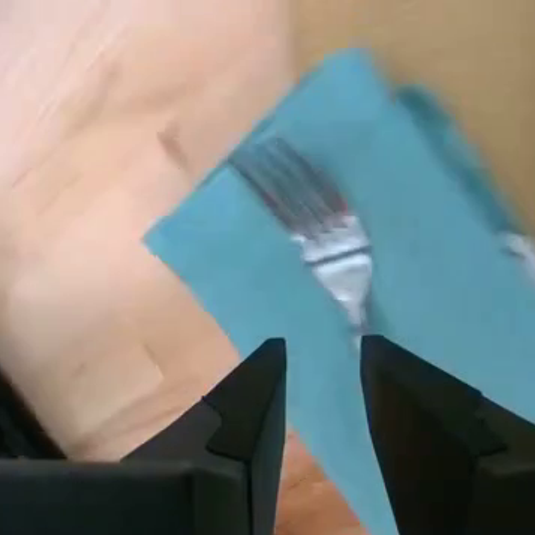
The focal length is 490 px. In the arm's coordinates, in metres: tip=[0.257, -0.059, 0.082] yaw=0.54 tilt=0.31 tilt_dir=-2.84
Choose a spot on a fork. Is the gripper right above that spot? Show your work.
Fork: at (321, 242)
Going straight down, the gripper lands at: (369, 270)
Gap right in the image ≈ -0.019 m
Gap up in the image ≈ 0.009 m
Image right, in the arm's axes = (cos(yaw), sin(yaw)) = (cos(0.54), sin(0.54)) = (0.858, 0.514)
Image up, in the arm's axes = (-sin(yaw), cos(yaw)) = (-0.514, 0.858)
Move = gap right × image right + gap up × image up = -0.019 × (0.858, 0.514) + 0.009 × (-0.514, 0.858) = (-0.021, -0.002) m
Target = tip + move = (0.257, -0.059) + (-0.021, -0.002) = (0.236, -0.061) m
Distance to move = √((-0.021)² + (-0.002)²) = 0.021 m
Lined up (within 0.02 m)? 0.021 ≥ 0.02, so no
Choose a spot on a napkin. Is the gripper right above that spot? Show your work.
Napkin: at (426, 285)
Going straight down, the gripper lands at: (369, 270)
Gap right in the image ≈ 0.021 m
Gap up in the image ≈ -0.004 m
Image right, in the arm's axes = (cos(yaw), sin(yaw)) = (cos(0.54), sin(0.54)) = (0.858, 0.514)
Image up, in the arm's axes = (-sin(yaw), cos(yaw)) = (-0.514, 0.858)
Move = gap right × image right + gap up × image up = 0.021 × (0.858, 0.514) + (-0.004) × (-0.514, 0.858) = (0.020, 0.007) m
Target = tip + move = (0.257, -0.059) + (0.020, 0.007) = (0.277, -0.052) m
Distance to move = √(0.020² + 0.007²) = 0.021 m
Lined up (within 0.02 m)? 0.021 ≥ 0.02, so no
